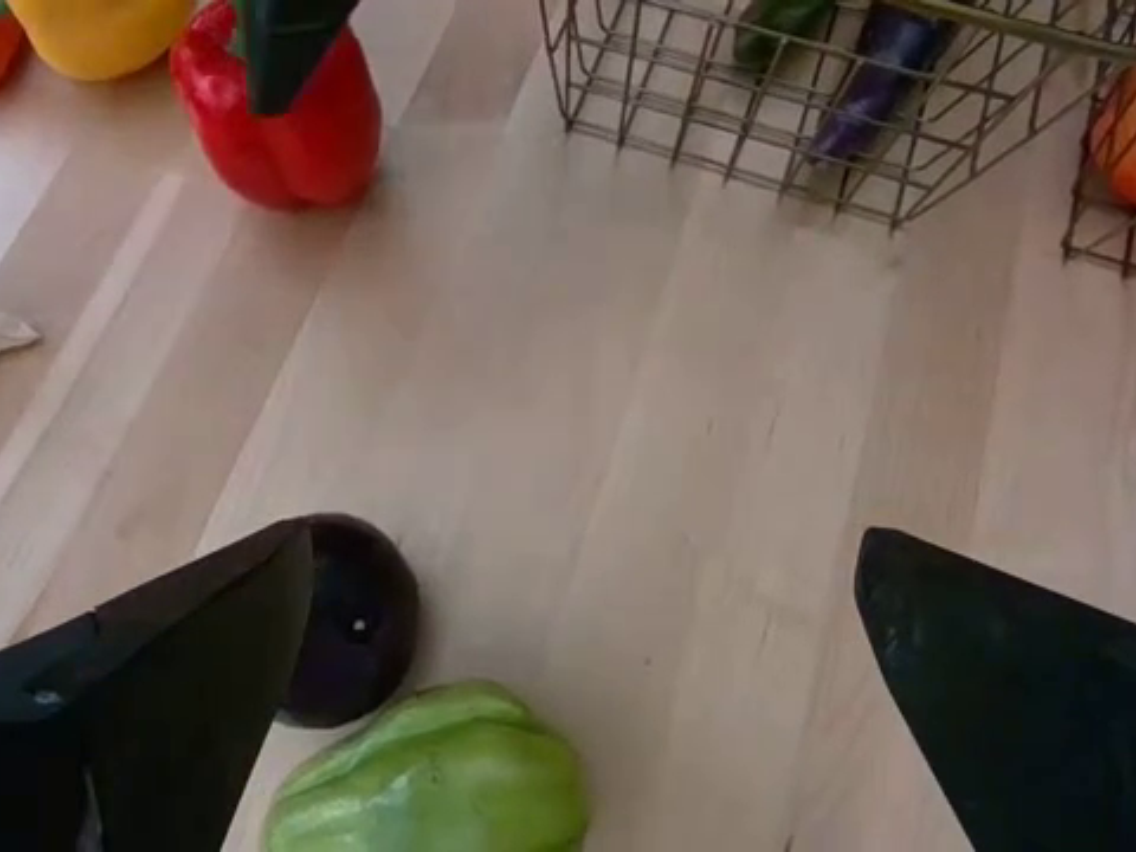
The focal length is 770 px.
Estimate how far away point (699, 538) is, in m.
0.290
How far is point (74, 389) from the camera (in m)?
0.312
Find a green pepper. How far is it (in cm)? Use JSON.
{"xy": [457, 777], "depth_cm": 21.7}
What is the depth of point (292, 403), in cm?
30.9
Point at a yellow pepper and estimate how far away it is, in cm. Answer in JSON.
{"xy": [95, 36], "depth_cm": 32.4}
